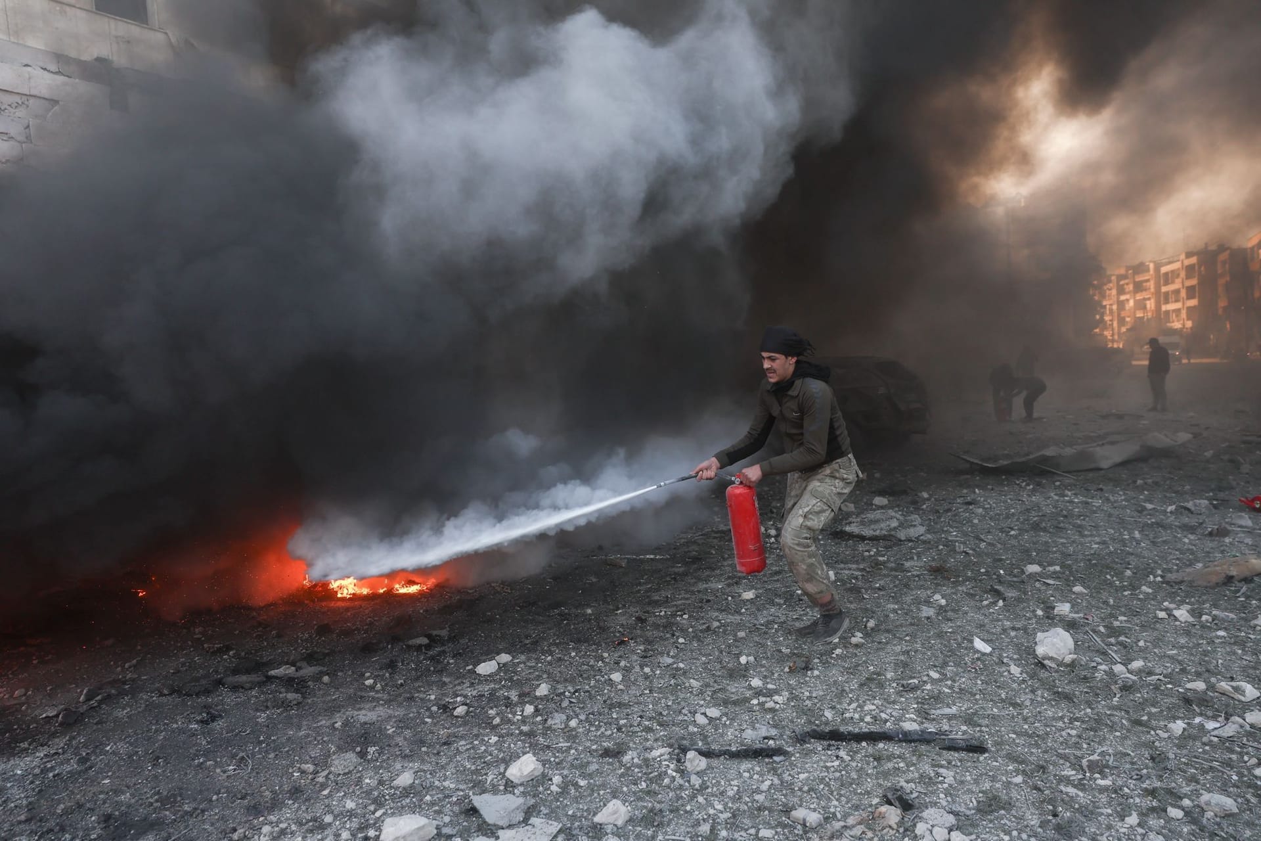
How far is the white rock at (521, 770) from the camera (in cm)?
270.5
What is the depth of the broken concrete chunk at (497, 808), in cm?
250.2
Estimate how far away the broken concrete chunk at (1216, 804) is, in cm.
229.1
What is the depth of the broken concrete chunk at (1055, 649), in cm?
340.2
